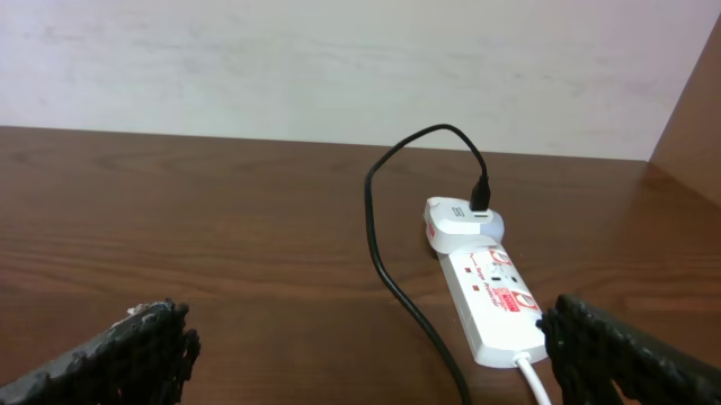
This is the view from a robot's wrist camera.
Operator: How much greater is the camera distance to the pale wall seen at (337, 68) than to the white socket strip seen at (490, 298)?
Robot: 258 mm
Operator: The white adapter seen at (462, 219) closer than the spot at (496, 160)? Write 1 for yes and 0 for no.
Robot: 1
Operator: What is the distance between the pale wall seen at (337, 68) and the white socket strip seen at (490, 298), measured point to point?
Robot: 409 mm
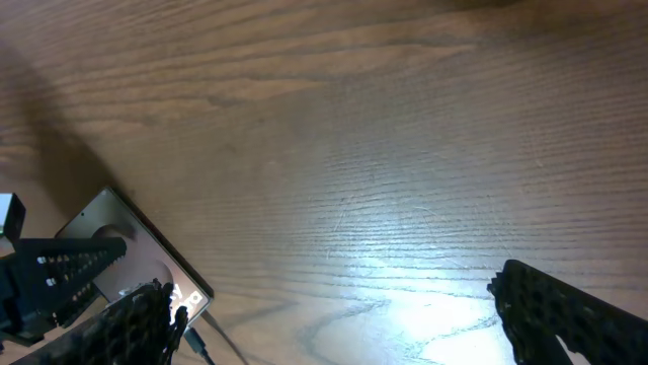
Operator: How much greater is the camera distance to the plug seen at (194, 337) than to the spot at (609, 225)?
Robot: 134 mm
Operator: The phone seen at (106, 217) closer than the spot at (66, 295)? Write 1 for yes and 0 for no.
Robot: 0
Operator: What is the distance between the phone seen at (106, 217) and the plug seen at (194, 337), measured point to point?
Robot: 153 mm
